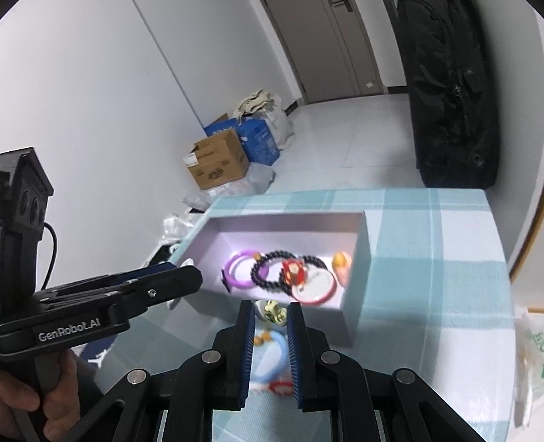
please estimate depth for the small greenish-white charm at x=272, y=312
Answer: approximately 12.1 centimetres
Tell me the distance between the camera and the box at x=332, y=324.
Answer: approximately 15.1 centimetres
How far off is the surface at x=108, y=240 from whoever took this picture?
Answer: approximately 89.9 centimetres
The box at x=332, y=324 to the small greenish-white charm at x=272, y=312, how far?
Answer: approximately 5.4 centimetres
farther from camera: the surface at x=302, y=98 or the surface at x=319, y=194?
Answer: the surface at x=302, y=98
How long would a straight line from the surface at x=264, y=102 to the surface at x=168, y=290 be?
Answer: approximately 144.8 centimetres
